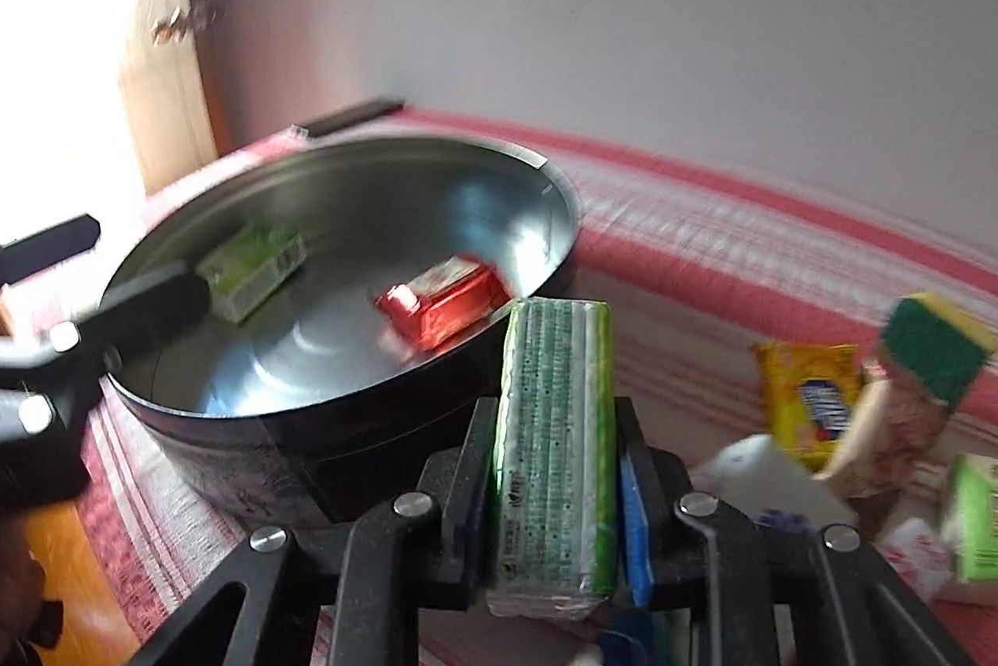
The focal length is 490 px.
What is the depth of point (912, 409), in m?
0.15
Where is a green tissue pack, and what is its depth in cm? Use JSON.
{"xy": [555, 454], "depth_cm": 9.3}
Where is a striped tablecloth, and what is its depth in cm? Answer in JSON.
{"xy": [781, 249], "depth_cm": 33.4}
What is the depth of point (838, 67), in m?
0.37
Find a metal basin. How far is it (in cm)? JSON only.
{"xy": [357, 446], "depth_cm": 14.8}
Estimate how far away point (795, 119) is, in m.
0.42
